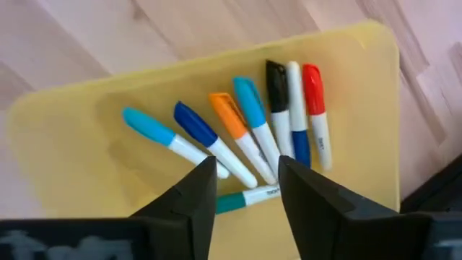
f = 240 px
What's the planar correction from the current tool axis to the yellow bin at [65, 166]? Left: 0.135m, down: 0.032m.
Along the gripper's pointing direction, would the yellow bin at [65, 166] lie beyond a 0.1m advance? No.
